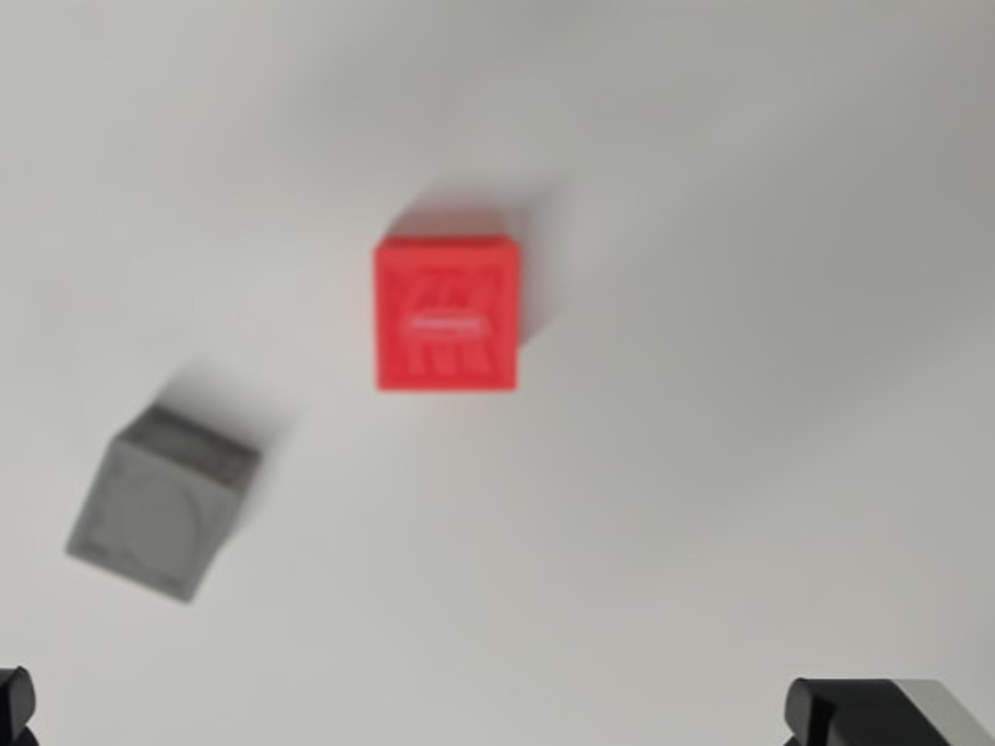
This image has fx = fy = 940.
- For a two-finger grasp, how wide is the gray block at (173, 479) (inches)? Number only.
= 2.2
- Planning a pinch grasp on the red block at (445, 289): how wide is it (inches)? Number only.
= 2.1
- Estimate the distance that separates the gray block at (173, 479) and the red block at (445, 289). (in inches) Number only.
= 5.1
